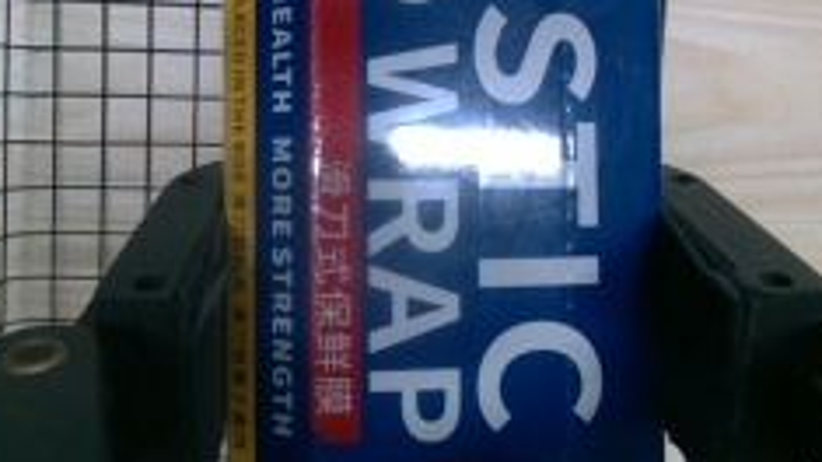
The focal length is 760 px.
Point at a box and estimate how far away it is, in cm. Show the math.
Position in the image: (442, 15)
Edge pixels: (229, 168), (659, 165)
Apparent span = sqrt((659 - 229)^2 + (168 - 165)^2) = 430 px
Physical span ≈ 4.2 cm
Depth = focal length * physical span / apparent span = 760 * 4.2 / 430 = 7.4 cm
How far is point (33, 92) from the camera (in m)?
0.206
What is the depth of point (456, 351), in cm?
6.9
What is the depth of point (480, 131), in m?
0.070
